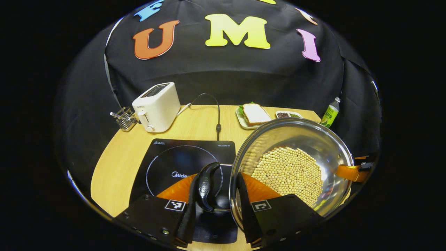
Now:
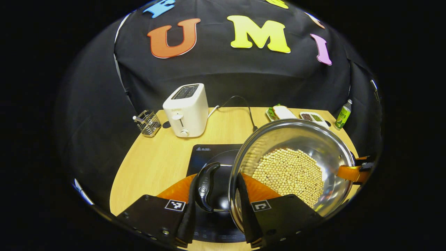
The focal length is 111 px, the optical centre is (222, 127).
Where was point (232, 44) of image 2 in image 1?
[206, 43]
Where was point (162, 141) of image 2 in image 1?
[135, 136]
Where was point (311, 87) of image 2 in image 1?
[295, 85]
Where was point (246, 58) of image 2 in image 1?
[221, 56]
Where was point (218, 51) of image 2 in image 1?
[194, 50]
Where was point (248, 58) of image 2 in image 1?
[224, 55]
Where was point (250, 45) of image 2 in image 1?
[225, 43]
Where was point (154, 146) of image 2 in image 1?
[129, 140]
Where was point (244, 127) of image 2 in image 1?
[209, 124]
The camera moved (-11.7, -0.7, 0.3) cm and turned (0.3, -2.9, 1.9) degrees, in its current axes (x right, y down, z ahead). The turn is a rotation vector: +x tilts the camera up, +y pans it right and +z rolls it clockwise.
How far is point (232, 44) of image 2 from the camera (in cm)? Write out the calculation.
In image 1: (206, 43)
Lens distortion: too large to triangulate
Estimated depth ≈ 40.0 cm
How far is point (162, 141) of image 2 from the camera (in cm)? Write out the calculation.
In image 1: (135, 136)
Lens distortion: too large to triangulate
Estimated depth ≈ 38.0 cm
